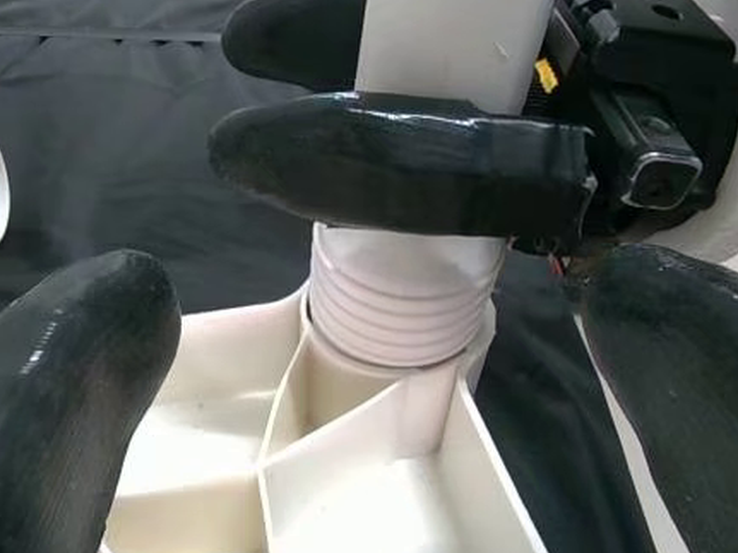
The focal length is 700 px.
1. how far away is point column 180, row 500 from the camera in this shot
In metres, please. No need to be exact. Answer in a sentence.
Seen from the camera, point column 180, row 500 lies at a depth of 0.17 metres.
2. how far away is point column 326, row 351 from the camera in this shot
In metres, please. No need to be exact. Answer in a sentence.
Seen from the camera, point column 326, row 351 lies at a depth of 0.19 metres.
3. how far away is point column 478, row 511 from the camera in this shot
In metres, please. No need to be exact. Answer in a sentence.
Seen from the camera, point column 478, row 511 lies at a depth of 0.18 metres.
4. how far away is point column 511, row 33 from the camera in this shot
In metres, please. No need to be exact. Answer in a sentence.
Seen from the camera, point column 511, row 33 lies at a depth of 0.13 metres.
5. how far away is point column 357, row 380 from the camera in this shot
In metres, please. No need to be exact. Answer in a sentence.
Seen from the camera, point column 357, row 380 lies at a depth of 0.19 metres.
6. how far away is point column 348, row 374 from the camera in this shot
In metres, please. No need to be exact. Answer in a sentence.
Seen from the camera, point column 348, row 374 lies at a depth of 0.19 metres.
